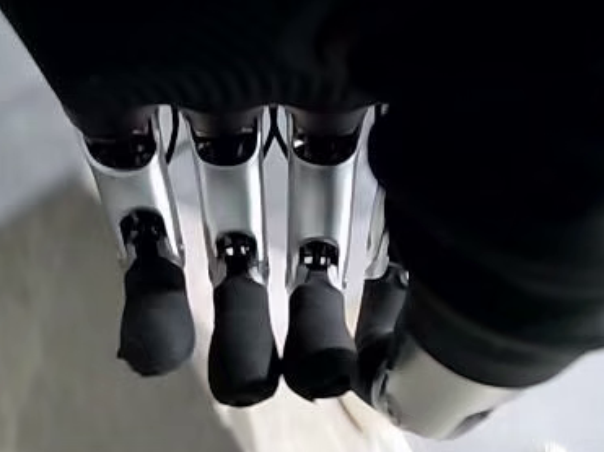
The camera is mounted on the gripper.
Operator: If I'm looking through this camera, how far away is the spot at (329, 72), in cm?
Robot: 6.6 centimetres
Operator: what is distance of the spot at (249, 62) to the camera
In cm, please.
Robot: 6.9 centimetres
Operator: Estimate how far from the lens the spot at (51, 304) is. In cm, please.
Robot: 16.2 centimetres
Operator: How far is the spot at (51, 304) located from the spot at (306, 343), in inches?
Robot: 3.7 inches
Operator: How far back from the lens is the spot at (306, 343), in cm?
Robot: 12.1 centimetres
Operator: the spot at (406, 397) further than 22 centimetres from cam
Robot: No
